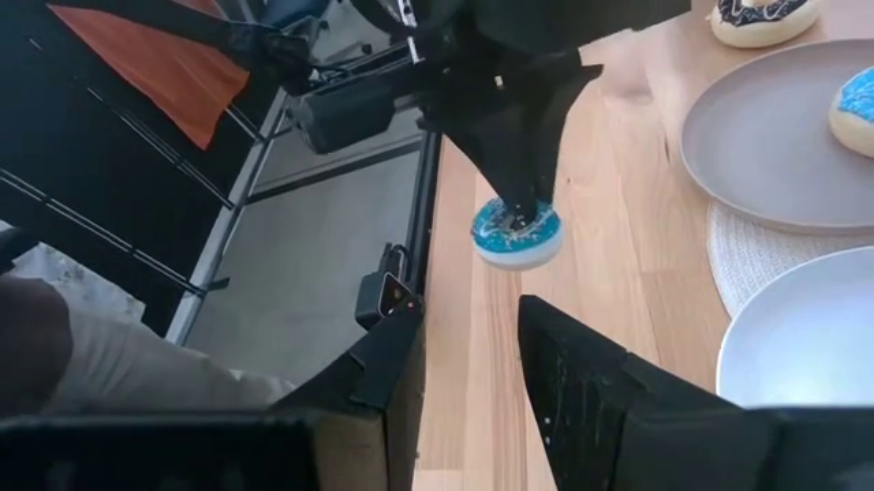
Input: Would the part of the grey plate at pixel (769, 162) survive a crop that discards the right half of the image?
A) no B) yes
Output: A)
Input: Suppose two grippers wait at opposite side edges of the image. Which one, left or right, has the longer reach to the grey plate at pixel (769, 162)?
A) left B) right
Output: A)
